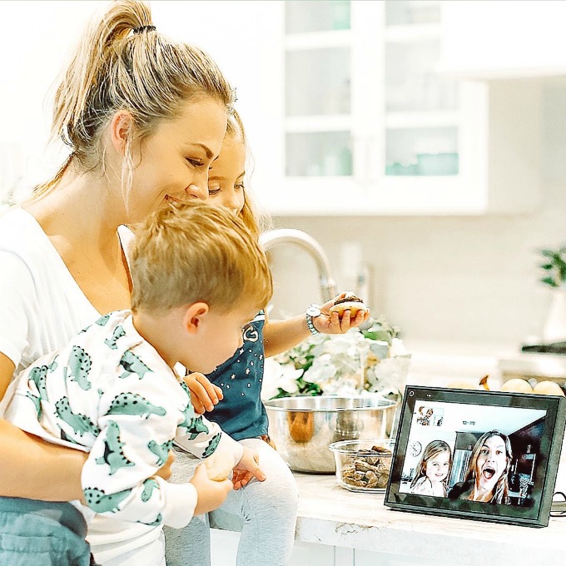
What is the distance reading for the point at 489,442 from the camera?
51.2 inches

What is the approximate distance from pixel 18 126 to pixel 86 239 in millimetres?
2630

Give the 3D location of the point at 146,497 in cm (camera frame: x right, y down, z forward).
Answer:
(-15, 24, 103)

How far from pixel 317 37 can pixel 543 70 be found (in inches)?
38.0

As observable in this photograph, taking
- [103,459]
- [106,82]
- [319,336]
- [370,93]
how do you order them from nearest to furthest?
[103,459], [106,82], [319,336], [370,93]

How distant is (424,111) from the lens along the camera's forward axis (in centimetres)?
335

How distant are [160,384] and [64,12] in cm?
301

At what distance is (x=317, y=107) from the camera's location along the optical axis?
138 inches

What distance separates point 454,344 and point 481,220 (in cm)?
50

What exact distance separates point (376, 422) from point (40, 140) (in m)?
2.58

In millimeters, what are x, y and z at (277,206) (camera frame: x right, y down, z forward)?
(-21, -291, 3555)

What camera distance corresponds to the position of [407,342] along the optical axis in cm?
379

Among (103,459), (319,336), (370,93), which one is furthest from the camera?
(370,93)

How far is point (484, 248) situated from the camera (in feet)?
12.0

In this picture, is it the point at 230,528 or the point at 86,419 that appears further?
the point at 230,528

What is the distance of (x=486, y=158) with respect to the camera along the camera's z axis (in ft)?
10.6

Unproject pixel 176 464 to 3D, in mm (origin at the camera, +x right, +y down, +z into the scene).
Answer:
(-155, 263, 1346)

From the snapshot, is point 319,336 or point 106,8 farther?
point 319,336

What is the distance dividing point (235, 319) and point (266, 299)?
0.16 ft

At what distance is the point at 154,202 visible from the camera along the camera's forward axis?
1.23 m

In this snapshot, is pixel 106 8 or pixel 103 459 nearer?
pixel 103 459

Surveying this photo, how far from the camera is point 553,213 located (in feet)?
11.7

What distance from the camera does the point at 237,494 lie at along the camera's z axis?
1.33 metres
